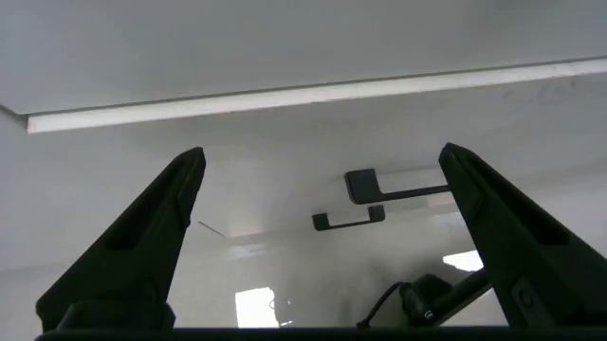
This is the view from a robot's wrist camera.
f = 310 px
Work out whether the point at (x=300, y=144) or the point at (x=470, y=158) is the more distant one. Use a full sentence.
Of the point at (x=300, y=144) and the point at (x=470, y=158), the more distant from the viewpoint is the point at (x=300, y=144).
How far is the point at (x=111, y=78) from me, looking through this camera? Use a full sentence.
The z-distance from the camera to the point at (x=111, y=78) is 10.0 centimetres.
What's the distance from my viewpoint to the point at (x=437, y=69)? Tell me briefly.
The point at (x=437, y=69) sits 12.5 centimetres from the camera.
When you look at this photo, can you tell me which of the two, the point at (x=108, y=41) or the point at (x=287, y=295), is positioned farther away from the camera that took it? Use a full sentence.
When the point at (x=108, y=41) and the point at (x=287, y=295) are compared by camera distance, the farther is the point at (x=287, y=295).
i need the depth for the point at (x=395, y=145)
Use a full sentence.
From the lens, the point at (x=395, y=145) is about 18.2 centimetres away.
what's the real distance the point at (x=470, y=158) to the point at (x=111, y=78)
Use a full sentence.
The distance separating the point at (x=470, y=158) and the point at (x=111, y=78) is roughly 12.8 centimetres.
